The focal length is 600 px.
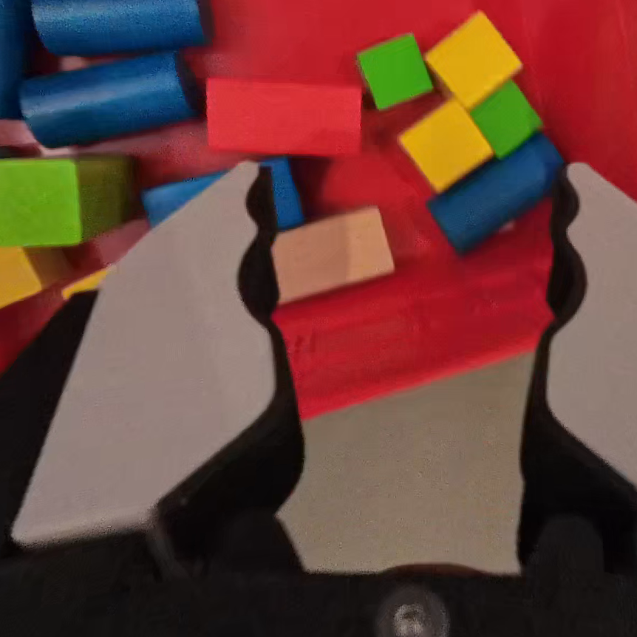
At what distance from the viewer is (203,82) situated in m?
0.262

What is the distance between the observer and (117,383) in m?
0.083

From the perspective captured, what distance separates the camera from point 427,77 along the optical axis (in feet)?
0.752

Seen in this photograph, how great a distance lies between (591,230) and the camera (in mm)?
95

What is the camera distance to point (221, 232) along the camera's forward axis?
0.342 ft

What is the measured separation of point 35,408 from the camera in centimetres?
8.1

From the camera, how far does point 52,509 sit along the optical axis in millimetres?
71
